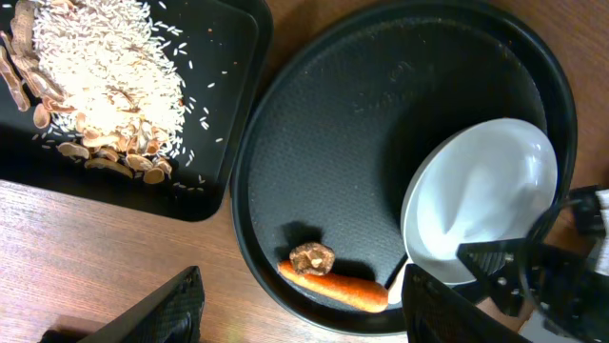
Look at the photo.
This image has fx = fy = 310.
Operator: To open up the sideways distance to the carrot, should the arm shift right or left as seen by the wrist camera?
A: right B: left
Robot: B
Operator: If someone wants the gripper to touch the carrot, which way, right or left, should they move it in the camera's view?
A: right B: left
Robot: A
